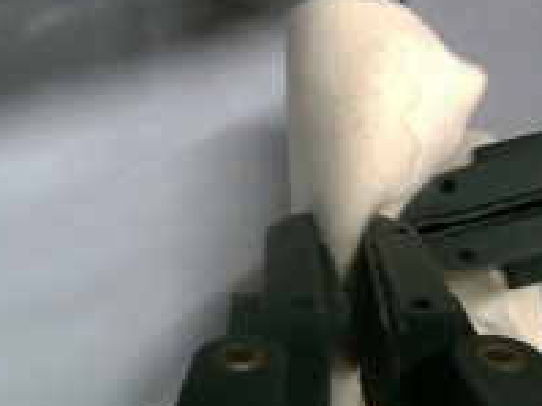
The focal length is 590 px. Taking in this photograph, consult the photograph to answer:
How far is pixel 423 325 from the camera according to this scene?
0.214 ft

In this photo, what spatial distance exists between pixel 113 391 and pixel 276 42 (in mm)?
91

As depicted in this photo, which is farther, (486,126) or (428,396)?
(486,126)

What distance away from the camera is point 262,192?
140mm

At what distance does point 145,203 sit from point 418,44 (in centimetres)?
6.6

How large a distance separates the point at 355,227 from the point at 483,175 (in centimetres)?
3.2

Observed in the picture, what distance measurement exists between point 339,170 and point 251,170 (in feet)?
0.172

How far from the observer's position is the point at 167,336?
0.408ft

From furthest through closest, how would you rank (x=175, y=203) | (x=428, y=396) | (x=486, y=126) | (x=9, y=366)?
(x=486, y=126), (x=175, y=203), (x=9, y=366), (x=428, y=396)

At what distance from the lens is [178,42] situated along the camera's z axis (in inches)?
5.47

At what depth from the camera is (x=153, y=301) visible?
12.5 centimetres

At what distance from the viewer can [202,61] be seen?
0.461 ft

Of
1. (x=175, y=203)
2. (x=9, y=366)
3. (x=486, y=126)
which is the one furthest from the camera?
(x=486, y=126)

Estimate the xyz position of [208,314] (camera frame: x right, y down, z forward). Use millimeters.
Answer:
(-14, 25, 129)

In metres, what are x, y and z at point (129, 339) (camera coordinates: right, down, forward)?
(-0.029, 0.028, 0.121)

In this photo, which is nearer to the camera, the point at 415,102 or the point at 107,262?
the point at 415,102

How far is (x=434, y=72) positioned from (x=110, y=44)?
0.073 m

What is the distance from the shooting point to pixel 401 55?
0.299 ft

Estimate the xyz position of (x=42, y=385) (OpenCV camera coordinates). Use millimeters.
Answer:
(-44, 35, 112)

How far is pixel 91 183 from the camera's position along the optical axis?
0.407ft

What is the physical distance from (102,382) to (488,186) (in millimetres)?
84

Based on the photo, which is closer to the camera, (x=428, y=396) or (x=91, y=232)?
(x=428, y=396)

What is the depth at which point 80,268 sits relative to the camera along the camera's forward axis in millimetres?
120
